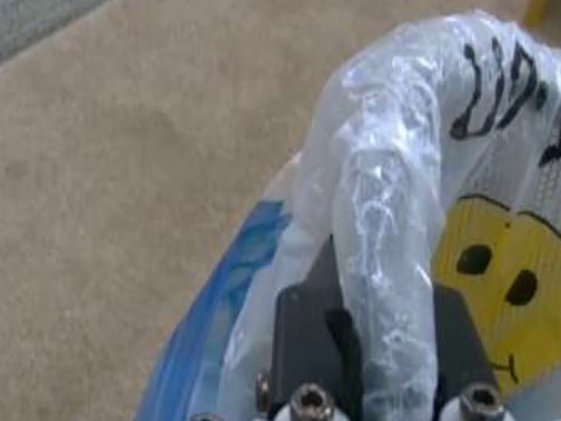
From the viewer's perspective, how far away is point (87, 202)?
57.4 centimetres

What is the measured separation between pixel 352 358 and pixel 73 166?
554mm

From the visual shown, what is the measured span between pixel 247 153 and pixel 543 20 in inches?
33.03

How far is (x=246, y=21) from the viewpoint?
2.829 ft

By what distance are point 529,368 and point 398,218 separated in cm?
15.5

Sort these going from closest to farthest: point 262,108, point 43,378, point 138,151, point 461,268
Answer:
point 461,268 < point 43,378 < point 138,151 < point 262,108

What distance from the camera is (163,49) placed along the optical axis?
0.77 meters

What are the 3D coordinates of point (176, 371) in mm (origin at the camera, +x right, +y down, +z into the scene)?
(-28, 33, 144)

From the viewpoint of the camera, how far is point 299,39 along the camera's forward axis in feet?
2.86

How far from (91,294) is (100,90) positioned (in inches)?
9.75

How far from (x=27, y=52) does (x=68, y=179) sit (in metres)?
0.18

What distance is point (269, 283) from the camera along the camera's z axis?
0.14 metres

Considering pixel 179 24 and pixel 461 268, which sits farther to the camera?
pixel 179 24

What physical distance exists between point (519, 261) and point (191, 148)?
1.641ft

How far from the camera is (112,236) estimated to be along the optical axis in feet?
1.82

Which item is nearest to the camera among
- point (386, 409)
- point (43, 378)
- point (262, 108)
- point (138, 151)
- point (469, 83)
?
point (386, 409)

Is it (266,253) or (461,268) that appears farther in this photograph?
(461,268)

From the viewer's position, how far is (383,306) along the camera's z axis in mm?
100

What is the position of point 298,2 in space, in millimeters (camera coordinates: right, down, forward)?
(34, -262, 940)

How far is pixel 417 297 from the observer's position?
0.10 m

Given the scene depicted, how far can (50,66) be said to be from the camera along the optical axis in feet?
2.26

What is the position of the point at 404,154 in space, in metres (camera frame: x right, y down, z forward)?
(0.027, -0.009, 0.114)

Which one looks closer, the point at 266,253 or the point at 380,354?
the point at 380,354
